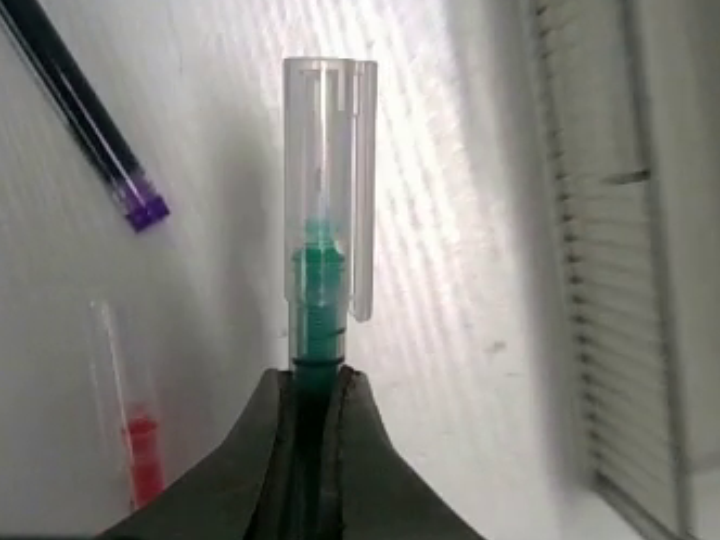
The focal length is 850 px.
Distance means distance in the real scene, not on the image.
Q: distance between pixel (250, 450) and pixel (291, 213)? 0.104 meters
how far pixel (237, 191) from pixel (439, 300) 0.056 meters
What is the depth value of pixel (658, 315)? 0.166 meters
Which is nearer to the camera, would you say: pixel (439, 300) or pixel (250, 450)? Pixel (250, 450)
Which is closer to where the photo was taken from, pixel (291, 213) or pixel (254, 467)? Pixel (254, 467)
Depth reading at pixel (3, 302)? 0.197 meters
depth from camera for pixel (237, 191) 0.202 meters
